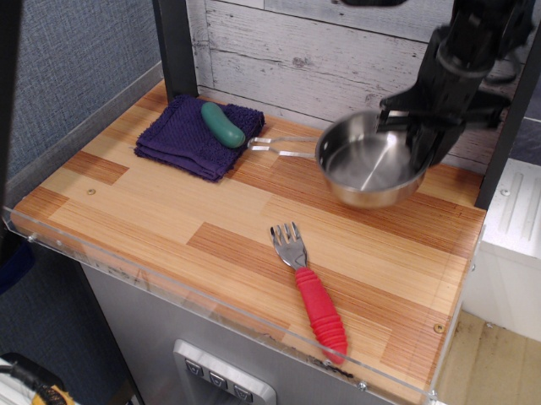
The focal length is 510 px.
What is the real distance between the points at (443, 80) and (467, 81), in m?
0.017
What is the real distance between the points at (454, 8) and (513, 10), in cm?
4.6
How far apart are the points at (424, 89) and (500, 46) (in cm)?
7.9
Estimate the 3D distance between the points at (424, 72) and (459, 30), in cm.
6.2
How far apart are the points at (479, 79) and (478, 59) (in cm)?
2.6
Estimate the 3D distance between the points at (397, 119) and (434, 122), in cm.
3.0
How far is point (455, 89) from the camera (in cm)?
37.7
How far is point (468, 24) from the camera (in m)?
0.340
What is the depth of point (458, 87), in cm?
37.6
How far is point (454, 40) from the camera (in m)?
0.355
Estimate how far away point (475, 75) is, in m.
0.356
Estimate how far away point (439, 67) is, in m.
0.378
